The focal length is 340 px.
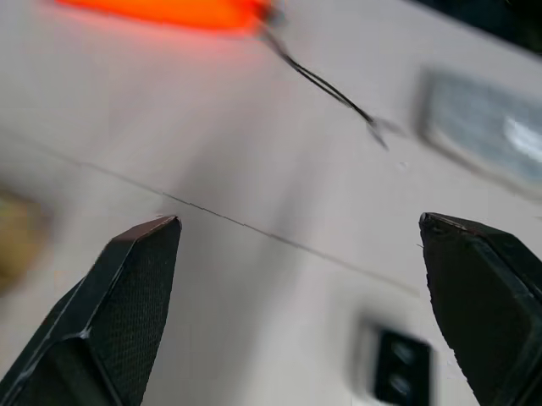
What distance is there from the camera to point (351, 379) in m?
0.21

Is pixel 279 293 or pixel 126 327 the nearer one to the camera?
pixel 126 327

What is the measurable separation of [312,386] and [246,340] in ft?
0.16

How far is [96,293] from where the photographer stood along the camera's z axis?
0.06 meters

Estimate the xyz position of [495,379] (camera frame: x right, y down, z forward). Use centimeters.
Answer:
(4.4, 3.5, 6.4)

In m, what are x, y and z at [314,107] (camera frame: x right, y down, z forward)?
(0.047, -0.090, 0.329)

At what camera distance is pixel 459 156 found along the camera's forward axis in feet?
1.04

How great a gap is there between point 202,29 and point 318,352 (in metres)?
0.32

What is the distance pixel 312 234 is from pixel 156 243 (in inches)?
7.26

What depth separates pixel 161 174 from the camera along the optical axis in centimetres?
24.7

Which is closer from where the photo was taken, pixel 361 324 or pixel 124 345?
pixel 124 345

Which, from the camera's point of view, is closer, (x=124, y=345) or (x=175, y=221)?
(x=124, y=345)

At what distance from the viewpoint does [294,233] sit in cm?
25.3

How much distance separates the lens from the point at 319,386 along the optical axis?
0.669 ft

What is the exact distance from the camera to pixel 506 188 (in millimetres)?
327

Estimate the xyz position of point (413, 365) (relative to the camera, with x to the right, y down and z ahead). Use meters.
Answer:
(0.089, 0.101, 0.203)

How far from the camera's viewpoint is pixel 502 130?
1.131ft

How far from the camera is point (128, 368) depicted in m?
0.07

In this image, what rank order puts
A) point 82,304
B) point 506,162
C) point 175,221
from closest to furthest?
point 82,304 < point 175,221 < point 506,162

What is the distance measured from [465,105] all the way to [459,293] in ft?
1.12

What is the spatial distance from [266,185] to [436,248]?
18.5 centimetres

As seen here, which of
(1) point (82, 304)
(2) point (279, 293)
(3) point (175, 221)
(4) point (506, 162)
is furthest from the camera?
(4) point (506, 162)

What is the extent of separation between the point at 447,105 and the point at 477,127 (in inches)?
1.44
